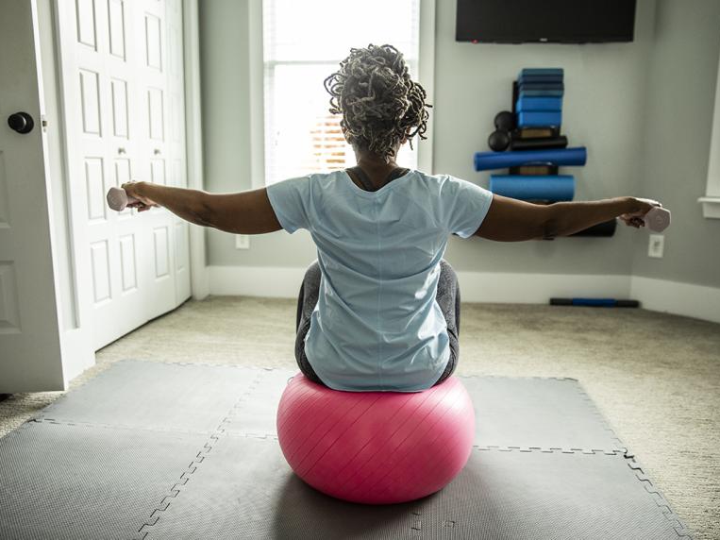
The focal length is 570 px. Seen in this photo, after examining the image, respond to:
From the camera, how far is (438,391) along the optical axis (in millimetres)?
1488

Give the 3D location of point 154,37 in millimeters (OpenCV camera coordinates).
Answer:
(-1139, -1288, 3154)

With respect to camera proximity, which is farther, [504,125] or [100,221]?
[504,125]

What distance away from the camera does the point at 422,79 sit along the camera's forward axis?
3.59 metres

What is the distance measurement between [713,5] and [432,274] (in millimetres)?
2932

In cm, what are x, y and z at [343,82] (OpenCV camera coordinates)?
(-4, -45, 138)

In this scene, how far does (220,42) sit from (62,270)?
2.05 metres

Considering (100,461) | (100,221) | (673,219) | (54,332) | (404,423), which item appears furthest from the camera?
(673,219)

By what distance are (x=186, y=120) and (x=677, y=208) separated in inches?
121

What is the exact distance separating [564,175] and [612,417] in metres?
1.84

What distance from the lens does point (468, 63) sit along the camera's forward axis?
3.61 metres

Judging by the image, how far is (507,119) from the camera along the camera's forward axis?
11.5ft

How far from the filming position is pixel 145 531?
1.35m

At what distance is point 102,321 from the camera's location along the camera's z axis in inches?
107

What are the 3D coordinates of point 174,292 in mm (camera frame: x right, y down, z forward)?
(-1142, 136, 3502)

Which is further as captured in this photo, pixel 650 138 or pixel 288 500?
pixel 650 138

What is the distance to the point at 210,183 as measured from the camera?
3.84 meters

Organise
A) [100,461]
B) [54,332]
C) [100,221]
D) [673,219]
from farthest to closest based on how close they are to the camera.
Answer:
[673,219] → [100,221] → [54,332] → [100,461]

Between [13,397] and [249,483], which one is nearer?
[249,483]

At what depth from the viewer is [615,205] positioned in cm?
134

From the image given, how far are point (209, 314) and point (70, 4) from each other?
1.75 meters

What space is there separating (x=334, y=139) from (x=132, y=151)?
1.26m

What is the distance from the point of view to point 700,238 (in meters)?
3.38
